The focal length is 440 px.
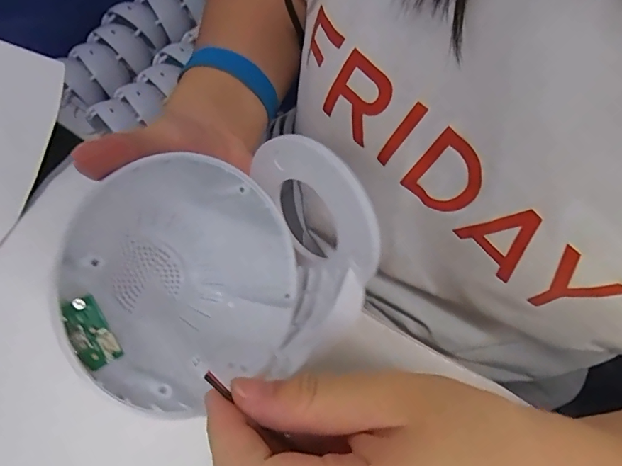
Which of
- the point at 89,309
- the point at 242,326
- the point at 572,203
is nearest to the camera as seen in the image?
the point at 89,309

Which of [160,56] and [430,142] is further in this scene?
[160,56]

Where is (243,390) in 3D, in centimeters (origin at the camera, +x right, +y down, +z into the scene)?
(-2.3, 5.2, 14.7)

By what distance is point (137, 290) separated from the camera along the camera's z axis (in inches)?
8.99

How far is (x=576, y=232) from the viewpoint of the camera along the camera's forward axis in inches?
8.01

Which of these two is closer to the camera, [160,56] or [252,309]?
[252,309]

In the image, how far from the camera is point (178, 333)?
0.740ft

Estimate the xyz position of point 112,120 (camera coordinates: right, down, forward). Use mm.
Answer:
(-314, -179, 693)

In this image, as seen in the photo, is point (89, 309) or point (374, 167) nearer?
point (89, 309)

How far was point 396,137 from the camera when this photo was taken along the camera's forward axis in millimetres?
241

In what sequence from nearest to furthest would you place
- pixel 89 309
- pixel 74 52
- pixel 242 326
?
pixel 89 309, pixel 242 326, pixel 74 52

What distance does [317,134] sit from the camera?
0.290 m

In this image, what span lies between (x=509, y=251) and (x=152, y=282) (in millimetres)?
185

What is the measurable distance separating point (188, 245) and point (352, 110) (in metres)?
0.117

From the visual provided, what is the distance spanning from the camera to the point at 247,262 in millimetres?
239

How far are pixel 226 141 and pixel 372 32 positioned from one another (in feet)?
0.316

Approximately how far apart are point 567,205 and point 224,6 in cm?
26.5

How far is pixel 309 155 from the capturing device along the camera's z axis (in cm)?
20.1

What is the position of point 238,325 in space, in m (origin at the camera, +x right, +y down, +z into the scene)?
(-0.038, 0.048, 0.230)

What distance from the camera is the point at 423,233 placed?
26.3cm

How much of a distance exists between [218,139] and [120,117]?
52.8 centimetres

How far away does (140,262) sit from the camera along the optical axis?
0.229m

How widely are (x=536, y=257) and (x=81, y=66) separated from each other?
751mm
